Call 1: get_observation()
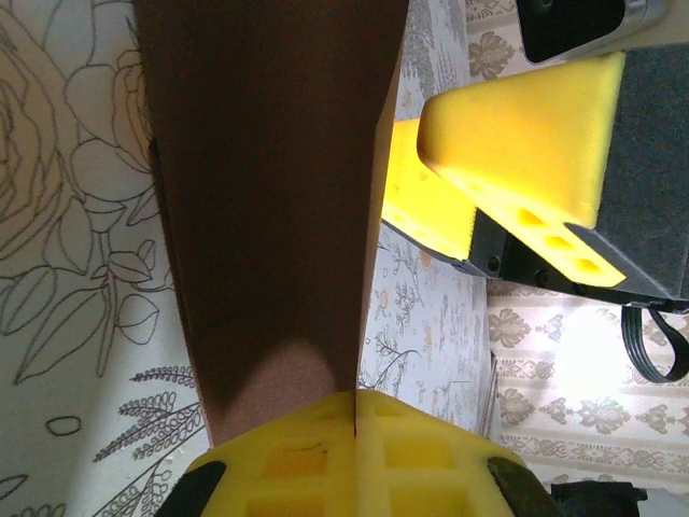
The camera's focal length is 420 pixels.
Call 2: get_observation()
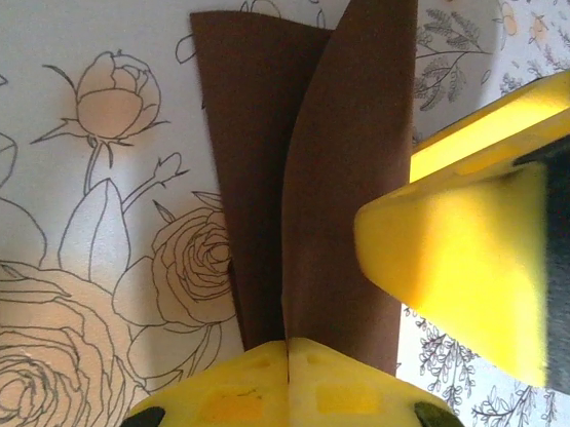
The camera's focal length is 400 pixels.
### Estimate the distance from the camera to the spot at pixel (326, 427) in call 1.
7.4 centimetres

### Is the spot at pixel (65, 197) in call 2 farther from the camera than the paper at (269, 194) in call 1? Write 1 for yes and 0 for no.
0

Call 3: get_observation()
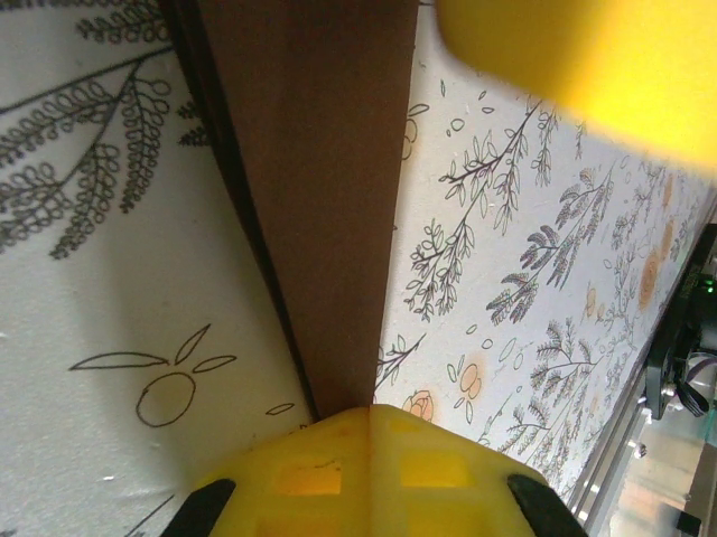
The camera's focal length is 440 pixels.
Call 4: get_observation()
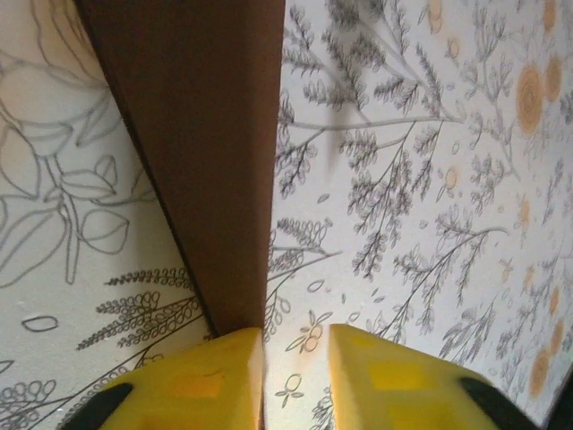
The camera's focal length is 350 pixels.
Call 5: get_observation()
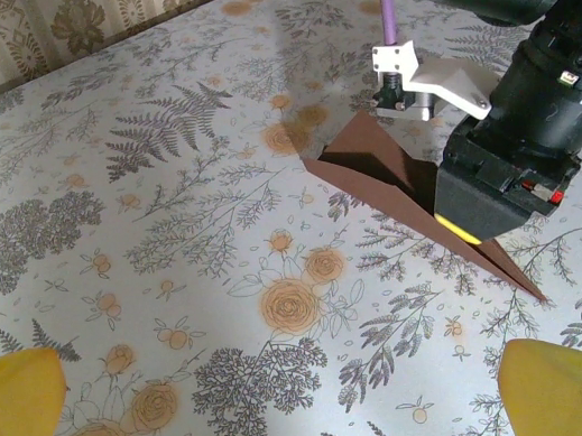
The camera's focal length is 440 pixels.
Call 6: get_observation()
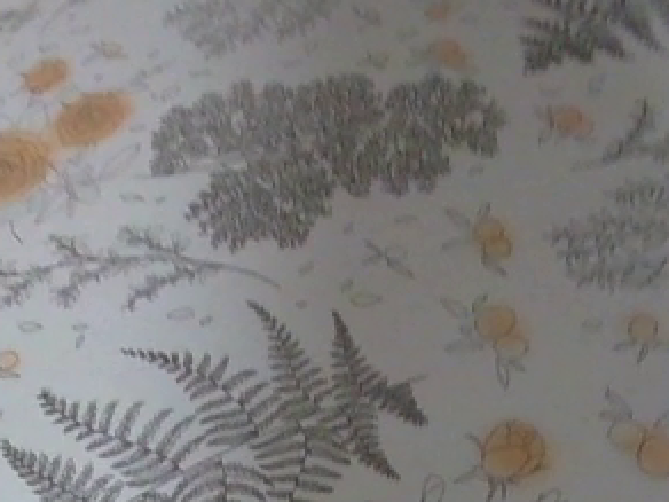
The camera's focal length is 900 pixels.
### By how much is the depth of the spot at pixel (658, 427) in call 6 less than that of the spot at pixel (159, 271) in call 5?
6.8 centimetres

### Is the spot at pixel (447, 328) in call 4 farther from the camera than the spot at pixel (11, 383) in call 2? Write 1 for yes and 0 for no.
1

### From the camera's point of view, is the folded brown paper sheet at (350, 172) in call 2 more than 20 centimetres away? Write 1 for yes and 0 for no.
0

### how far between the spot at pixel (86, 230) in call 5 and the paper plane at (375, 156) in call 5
23.8 centimetres

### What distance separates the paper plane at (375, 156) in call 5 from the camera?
35.2 centimetres

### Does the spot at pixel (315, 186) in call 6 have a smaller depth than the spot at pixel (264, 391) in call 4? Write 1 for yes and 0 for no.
0

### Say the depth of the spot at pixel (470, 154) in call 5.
24.0 centimetres

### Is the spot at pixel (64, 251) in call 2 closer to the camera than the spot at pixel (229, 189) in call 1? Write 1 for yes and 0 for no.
1

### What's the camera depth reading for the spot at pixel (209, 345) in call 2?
8.8 centimetres

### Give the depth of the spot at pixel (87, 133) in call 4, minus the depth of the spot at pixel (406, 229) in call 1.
-8.7 centimetres

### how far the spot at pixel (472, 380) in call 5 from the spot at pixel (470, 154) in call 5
14.1 centimetres

